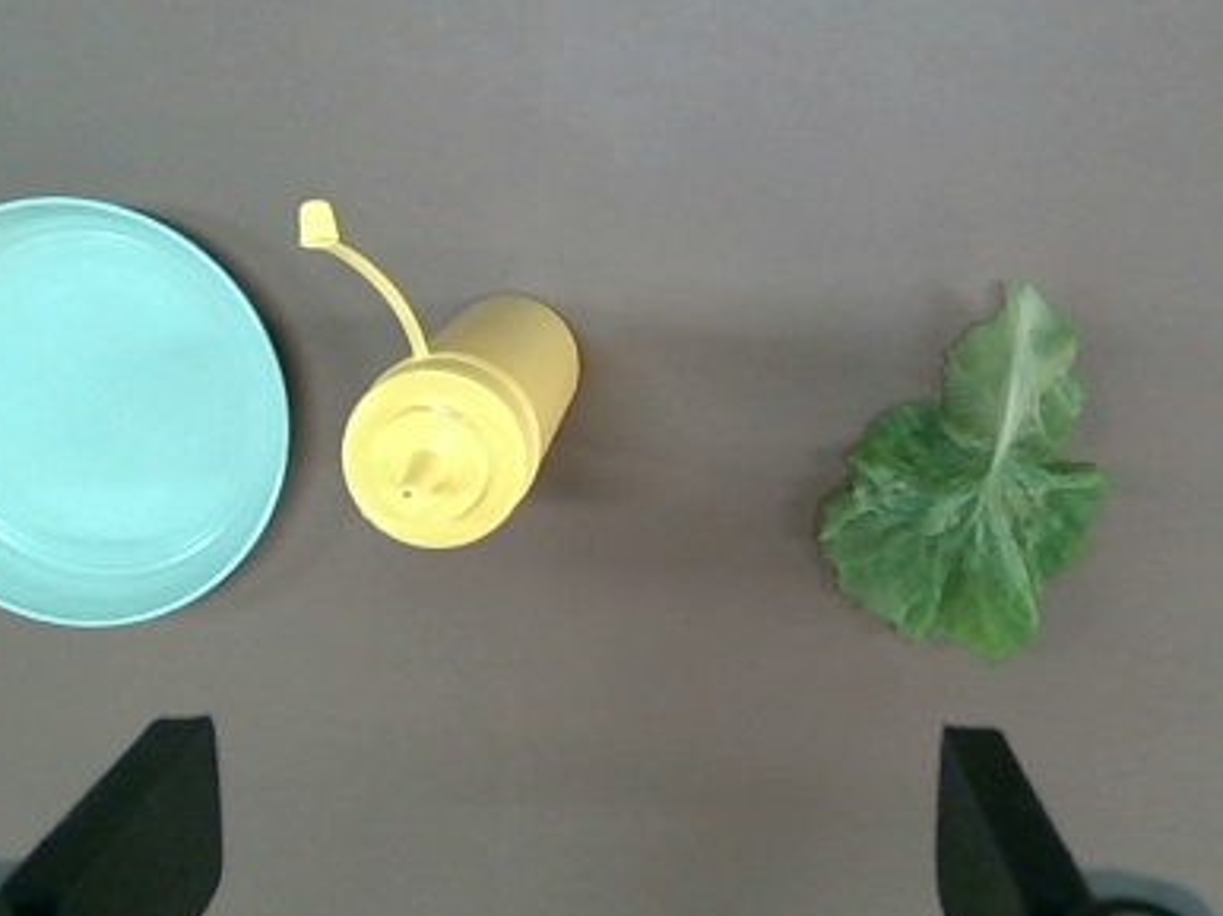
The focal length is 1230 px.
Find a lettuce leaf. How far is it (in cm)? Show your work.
Location: (967, 496)
Edges: (895, 628), (1063, 319)
Size in pixels = sqrt((1063 - 895)^2 + (628 - 319)^2) = 352 px
Actual size: about 16.0 cm
Distance from the camera = focal length * actual size / size in pixels = 1230 * 16.0 / 352 = 55.9 cm
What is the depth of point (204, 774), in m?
0.144
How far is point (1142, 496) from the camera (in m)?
0.561
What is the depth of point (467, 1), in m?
0.539
